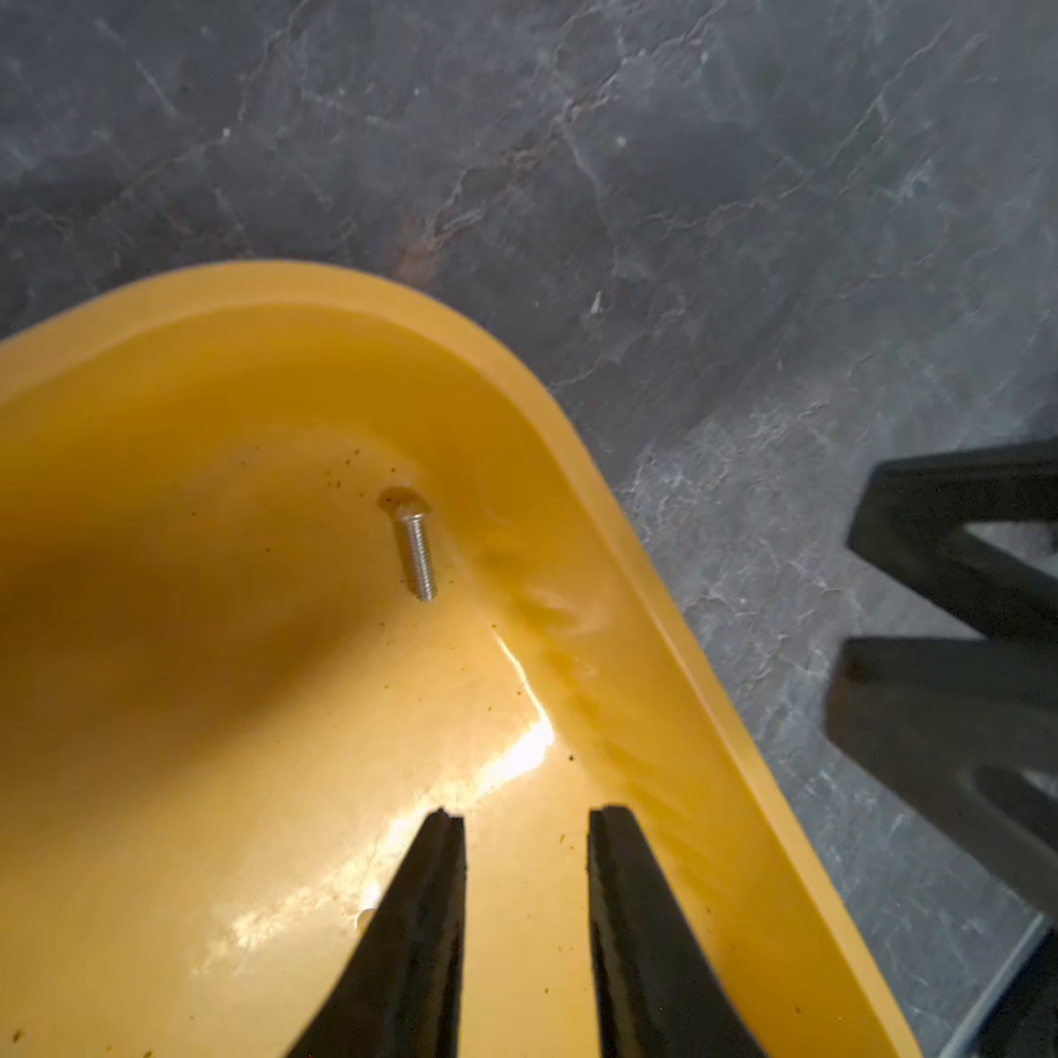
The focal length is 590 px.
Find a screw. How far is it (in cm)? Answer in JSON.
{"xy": [413, 512], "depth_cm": 15.3}
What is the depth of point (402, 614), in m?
0.15
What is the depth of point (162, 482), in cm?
13.1
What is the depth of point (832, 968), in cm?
13.5
